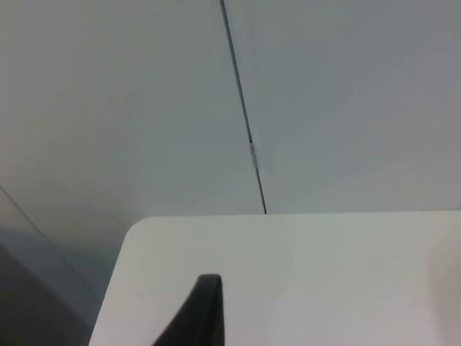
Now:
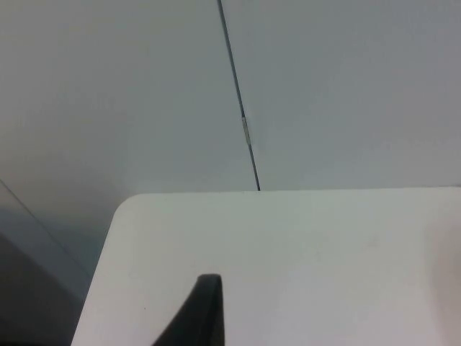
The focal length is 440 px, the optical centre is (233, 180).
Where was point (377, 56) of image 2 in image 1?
[377, 84]
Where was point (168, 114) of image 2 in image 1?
[178, 140]
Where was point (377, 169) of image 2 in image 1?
[380, 191]
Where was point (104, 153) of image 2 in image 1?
[116, 178]
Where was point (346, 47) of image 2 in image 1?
[347, 76]
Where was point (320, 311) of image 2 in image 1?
[328, 331]
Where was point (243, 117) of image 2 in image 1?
[251, 142]
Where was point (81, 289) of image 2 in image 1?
[89, 313]
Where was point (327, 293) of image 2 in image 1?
[334, 313]
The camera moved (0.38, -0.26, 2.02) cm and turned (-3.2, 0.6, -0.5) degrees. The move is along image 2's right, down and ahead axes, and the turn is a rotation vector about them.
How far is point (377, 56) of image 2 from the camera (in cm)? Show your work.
Match in image 1: (377, 84)
Lens distortion: small
Corrected for the turn = (377, 84) rotated by (3.2, -0.6, 0.5) degrees = (375, 60)
Shift in y = 60 - 56 = 4 px, too small to triangulate
Depth by eye ≈ 44.2 cm
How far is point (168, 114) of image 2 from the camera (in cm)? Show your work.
Match in image 1: (178, 140)
Lens distortion: small
Corrected for the turn = (178, 140) rotated by (3.2, -0.6, 0.5) degrees = (173, 114)
Shift in x = 173 - 168 = 5 px, too small to triangulate
Depth by eye ≈ 53.8 cm
